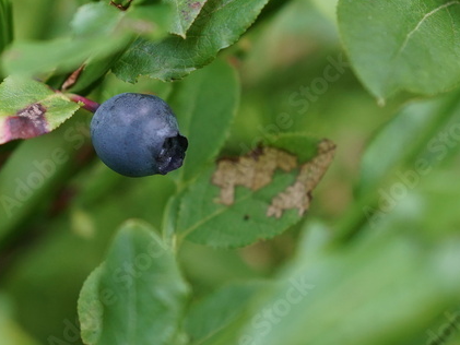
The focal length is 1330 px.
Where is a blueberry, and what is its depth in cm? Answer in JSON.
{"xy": [138, 135], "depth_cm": 12.0}
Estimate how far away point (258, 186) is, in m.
0.14
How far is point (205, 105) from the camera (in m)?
0.13
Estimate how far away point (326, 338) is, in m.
0.09
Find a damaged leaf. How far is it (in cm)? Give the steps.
Pixel: (254, 192)
Edge pixels: (177, 233), (333, 150)
Span in the image = sqrt((333 - 177)^2 + (233 - 150)^2) = 177 px
True span ≈ 1.8 cm
Depth = focal length * true span / span in the image = 1330 * 1.8 / 177 = 13.5 cm
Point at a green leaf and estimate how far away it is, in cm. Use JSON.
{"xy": [134, 314], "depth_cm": 10.9}
